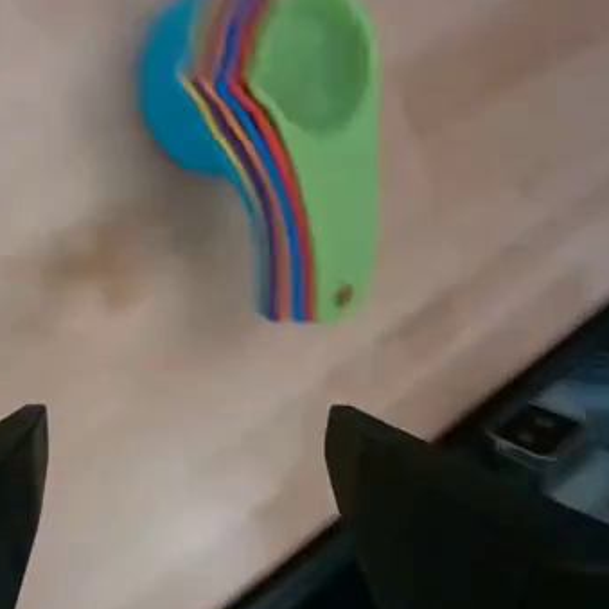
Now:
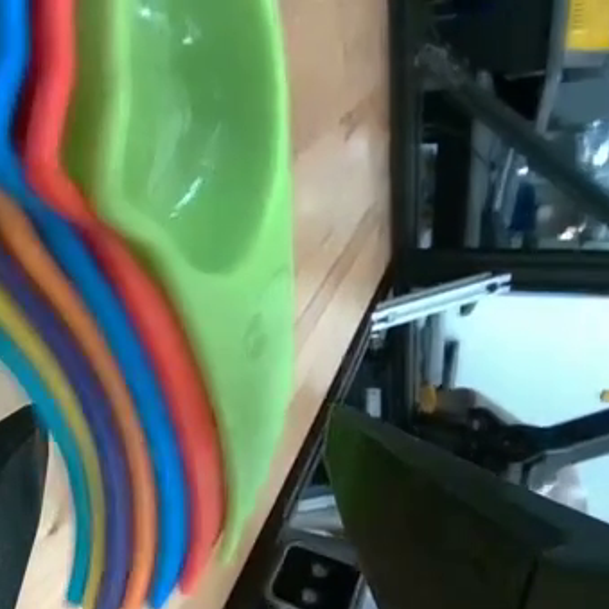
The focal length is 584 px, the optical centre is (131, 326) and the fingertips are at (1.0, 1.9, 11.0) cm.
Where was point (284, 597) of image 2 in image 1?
[502, 435]
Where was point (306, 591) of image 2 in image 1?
[523, 433]
